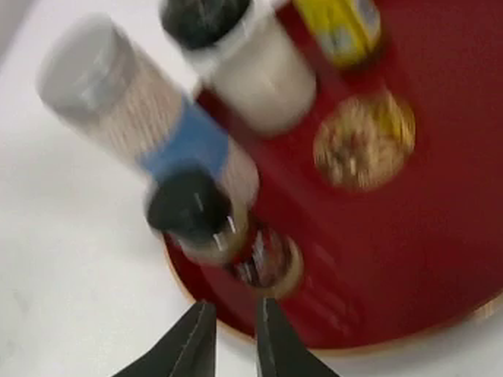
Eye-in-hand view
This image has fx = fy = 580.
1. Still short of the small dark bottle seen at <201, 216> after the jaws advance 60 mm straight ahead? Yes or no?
Yes
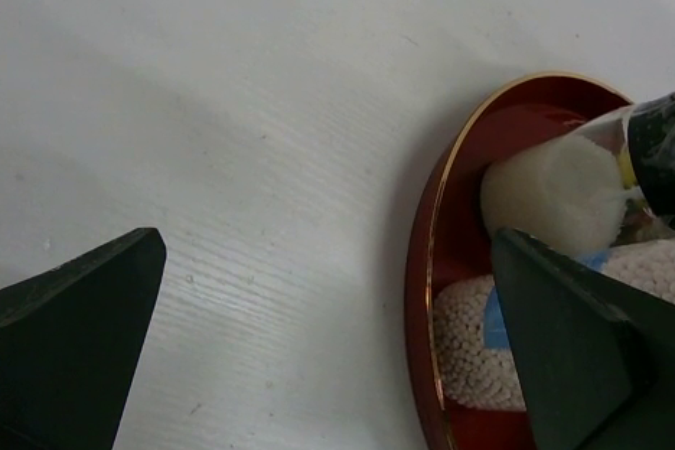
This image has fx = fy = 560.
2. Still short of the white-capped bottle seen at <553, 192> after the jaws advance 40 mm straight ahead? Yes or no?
Yes
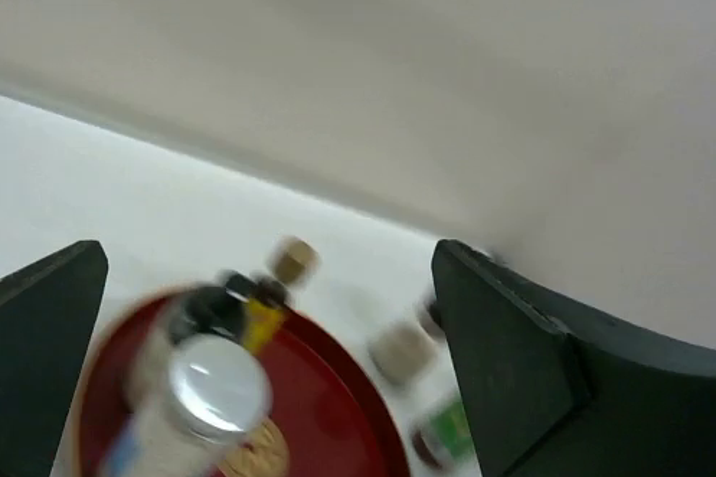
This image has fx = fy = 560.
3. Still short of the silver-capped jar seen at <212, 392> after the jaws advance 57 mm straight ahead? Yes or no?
No
